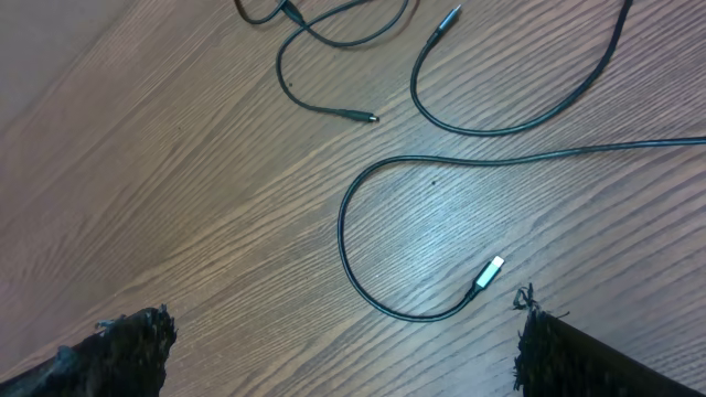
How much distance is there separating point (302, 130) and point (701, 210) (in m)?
0.33

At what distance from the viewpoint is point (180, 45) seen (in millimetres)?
470

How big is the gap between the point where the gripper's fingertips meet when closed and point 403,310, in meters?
0.23

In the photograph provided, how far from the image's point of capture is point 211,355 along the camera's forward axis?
0.38 meters

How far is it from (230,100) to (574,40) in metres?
0.35

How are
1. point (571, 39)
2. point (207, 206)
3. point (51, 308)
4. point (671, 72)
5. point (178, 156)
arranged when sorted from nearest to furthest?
point (671, 72)
point (571, 39)
point (207, 206)
point (178, 156)
point (51, 308)

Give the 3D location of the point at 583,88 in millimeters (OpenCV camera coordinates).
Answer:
(185, -86, 282)

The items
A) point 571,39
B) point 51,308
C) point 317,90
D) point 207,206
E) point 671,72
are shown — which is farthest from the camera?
point 51,308

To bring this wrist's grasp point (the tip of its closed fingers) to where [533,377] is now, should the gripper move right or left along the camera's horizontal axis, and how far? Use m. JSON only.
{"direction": "right", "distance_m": 0.047}

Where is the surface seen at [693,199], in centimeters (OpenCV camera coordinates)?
(24.3, 0.2, 25.1)

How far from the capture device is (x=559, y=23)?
30.0 cm

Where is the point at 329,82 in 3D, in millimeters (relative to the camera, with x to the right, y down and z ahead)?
(-22, -121, 376)

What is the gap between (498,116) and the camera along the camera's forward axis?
1.011ft

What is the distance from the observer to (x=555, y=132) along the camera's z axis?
0.29 meters

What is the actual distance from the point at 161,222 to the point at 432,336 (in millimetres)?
341

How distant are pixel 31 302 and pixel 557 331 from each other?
2.202 ft

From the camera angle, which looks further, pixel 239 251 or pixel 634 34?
pixel 239 251

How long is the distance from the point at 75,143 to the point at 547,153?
24.18 inches

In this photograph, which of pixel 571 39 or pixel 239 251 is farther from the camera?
pixel 239 251

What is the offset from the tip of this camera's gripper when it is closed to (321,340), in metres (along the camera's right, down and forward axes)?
(-0.027, 0.101, 0.244)

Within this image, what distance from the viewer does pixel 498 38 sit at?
0.32 meters

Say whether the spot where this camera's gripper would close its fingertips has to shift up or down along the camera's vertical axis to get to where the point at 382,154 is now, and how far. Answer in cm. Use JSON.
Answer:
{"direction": "up", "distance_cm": 7.5}

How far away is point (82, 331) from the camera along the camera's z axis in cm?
46.1

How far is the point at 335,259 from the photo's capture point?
0.34m

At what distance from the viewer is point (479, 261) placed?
0.30 meters

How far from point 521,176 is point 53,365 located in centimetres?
30.6

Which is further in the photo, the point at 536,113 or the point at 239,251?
the point at 239,251
